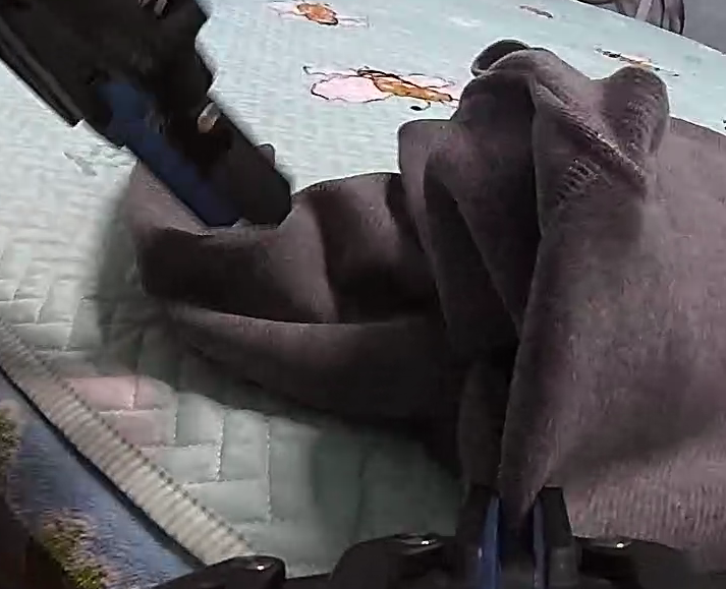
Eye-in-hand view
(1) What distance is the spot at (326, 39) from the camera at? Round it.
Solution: It's roughly 30 inches from the lens.
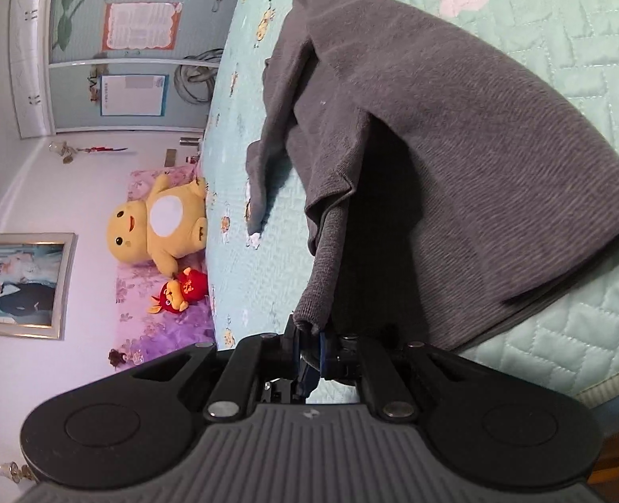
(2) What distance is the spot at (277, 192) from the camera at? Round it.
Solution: It's roughly 17 inches from the lens.
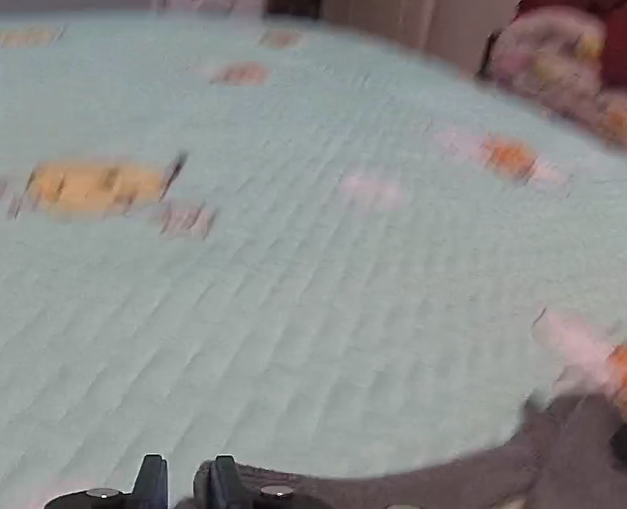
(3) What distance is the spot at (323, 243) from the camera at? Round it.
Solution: It's roughly 14 inches from the lens.
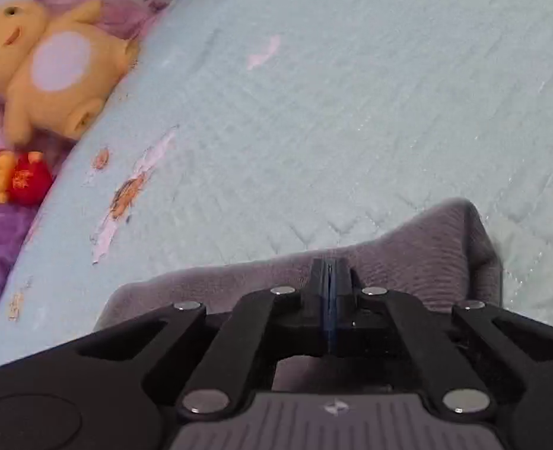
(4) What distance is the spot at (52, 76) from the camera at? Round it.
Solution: It's roughly 48 inches from the lens.
